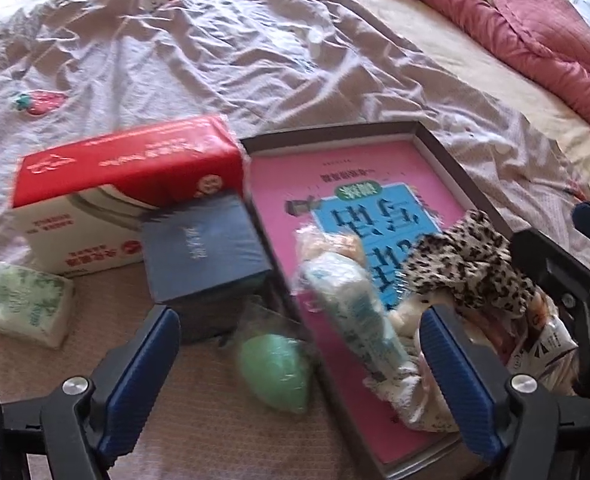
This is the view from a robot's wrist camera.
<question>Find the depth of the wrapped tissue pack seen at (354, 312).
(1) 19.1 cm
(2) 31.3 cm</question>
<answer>(1)</answer>
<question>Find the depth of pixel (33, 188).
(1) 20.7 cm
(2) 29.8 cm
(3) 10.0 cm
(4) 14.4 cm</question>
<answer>(1)</answer>
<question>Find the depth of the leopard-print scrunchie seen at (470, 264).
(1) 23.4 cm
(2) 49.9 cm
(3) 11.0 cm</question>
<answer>(1)</answer>
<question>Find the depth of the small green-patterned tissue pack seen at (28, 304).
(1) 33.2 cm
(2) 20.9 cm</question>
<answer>(2)</answer>
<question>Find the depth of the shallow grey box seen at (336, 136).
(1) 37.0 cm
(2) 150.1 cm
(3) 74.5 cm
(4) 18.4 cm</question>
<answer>(1)</answer>
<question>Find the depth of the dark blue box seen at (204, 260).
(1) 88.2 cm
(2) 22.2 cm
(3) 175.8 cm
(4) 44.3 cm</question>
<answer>(2)</answer>
